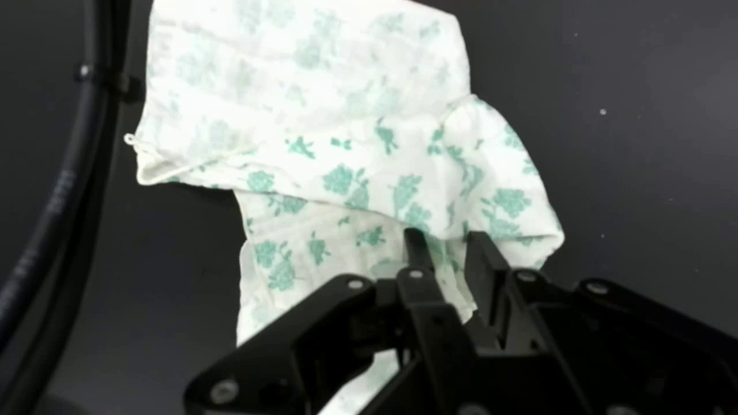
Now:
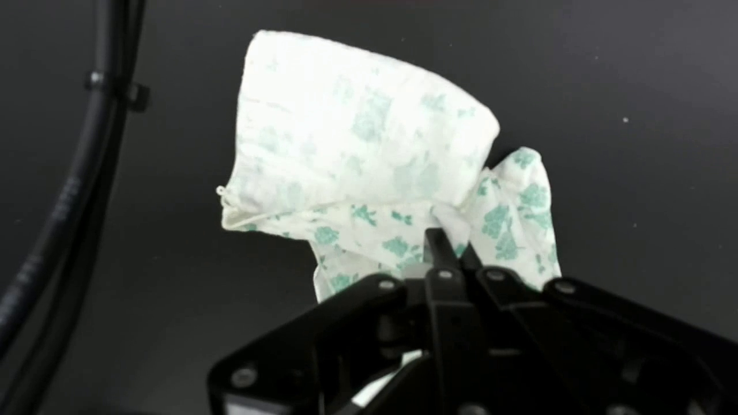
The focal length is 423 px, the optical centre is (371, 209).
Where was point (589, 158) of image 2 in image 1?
[557, 153]
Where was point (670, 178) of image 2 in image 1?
[647, 186]
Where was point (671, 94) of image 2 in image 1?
[658, 87]
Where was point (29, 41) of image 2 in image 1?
out of view
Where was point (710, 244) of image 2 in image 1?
[685, 267]
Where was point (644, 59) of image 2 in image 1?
[630, 43]
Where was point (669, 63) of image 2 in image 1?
[659, 51]
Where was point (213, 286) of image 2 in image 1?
[122, 256]
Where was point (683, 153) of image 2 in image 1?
[665, 158]
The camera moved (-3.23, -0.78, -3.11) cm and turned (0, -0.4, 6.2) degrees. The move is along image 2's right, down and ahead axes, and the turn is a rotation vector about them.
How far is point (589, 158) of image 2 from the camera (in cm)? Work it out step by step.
Match in image 1: (557, 153)
Lens distortion: small
Corrected for the turn = (557, 153) rotated by (0, 0.4, -6.2) degrees = (553, 133)
Parallax in x = 553 - 589 = -36 px
Pixels from centre = 553 - 371 = 182 px
Depth = (focal length * move right - pixels from centre * move ahead) / parallax = (423 * (-3.23) - 182 * (-3.11)) / (-36) = (-1366.29 - (-566.02)) / (-36) = -800.27 / (-36) = 22.2 cm
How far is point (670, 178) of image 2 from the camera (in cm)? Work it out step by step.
Match in image 1: (647, 186)
Lens distortion: small
Corrected for the turn = (647, 186) rotated by (0, 0.4, -6.2) degrees = (647, 156)
Parallax in x = 647 - 670 = -23 px
Pixels from centre = 647 - 371 = 276 px
Depth = (focal length * move right - pixels from centre * move ahead) / parallax = (423 * (-3.23) - 276 * (-3.11)) / (-23) = (-1366.29 - (-858.36)) / (-23) = -507.93 / (-23) = 22.1 cm
